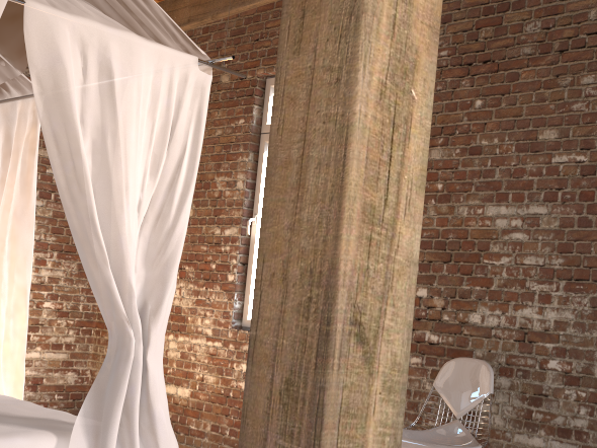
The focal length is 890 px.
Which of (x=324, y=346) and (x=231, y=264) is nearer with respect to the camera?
(x=324, y=346)

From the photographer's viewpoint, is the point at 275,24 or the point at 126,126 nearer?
the point at 126,126

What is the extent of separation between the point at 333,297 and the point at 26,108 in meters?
3.58

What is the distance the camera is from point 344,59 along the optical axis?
6.79 feet

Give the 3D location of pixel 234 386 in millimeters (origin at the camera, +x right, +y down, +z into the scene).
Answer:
(-440, 1126, 6164)

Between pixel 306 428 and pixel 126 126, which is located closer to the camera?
pixel 306 428

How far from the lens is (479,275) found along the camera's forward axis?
485 cm

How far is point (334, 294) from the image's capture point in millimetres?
1994

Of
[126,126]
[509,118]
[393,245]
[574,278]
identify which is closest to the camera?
[393,245]

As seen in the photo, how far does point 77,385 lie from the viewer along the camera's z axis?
7.40 m

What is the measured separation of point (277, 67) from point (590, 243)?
268cm

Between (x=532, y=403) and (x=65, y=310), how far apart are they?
166 inches

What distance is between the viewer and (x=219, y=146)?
6635 mm

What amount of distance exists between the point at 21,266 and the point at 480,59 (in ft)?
9.14

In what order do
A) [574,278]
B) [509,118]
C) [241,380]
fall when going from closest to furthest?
[574,278], [509,118], [241,380]

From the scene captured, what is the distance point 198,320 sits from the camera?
6539 mm

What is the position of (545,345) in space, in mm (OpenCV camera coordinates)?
(1273, 620, 4497)

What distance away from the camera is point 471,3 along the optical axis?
5.14m

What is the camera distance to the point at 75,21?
11.3 ft

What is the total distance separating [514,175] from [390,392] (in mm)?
2892

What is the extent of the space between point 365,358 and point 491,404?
8.56 feet

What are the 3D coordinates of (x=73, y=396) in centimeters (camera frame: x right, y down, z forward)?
(-184, 142, 737)

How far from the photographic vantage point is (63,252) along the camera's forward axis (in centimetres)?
732
